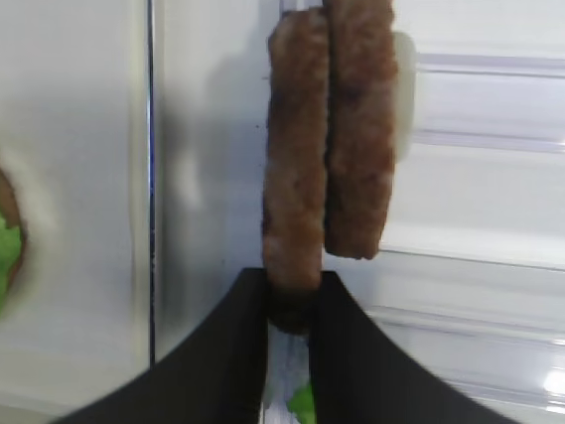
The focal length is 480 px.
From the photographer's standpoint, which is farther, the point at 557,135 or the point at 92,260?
the point at 92,260

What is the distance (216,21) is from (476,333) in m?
0.17

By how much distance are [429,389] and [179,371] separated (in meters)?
0.04

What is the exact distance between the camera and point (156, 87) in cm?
21.3

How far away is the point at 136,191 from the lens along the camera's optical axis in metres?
0.23

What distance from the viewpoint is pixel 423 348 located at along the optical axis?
0.711 ft

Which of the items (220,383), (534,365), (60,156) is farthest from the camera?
(60,156)

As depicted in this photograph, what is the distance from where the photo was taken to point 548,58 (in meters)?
0.18

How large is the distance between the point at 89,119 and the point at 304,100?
150 mm

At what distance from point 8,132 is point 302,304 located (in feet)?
0.61

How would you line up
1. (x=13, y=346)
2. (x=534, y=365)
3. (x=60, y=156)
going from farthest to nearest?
(x=13, y=346) → (x=60, y=156) → (x=534, y=365)

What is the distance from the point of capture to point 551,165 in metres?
0.19

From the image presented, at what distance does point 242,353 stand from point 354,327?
0.02 metres

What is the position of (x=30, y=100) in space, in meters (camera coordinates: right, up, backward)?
(-0.115, 0.051, -0.225)

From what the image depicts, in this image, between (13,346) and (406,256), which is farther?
(13,346)

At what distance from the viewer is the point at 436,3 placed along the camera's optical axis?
0.599 feet

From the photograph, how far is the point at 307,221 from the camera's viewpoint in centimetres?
10.6

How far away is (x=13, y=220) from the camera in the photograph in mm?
227

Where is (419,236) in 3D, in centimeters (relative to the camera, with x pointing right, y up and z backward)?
(5.8, -1.1, -20.6)

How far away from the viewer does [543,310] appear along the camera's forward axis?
0.20m

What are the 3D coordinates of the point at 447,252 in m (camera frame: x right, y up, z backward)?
(0.070, -0.017, -0.205)

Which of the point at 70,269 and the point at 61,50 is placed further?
the point at 70,269

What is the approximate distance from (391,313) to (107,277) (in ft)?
0.45
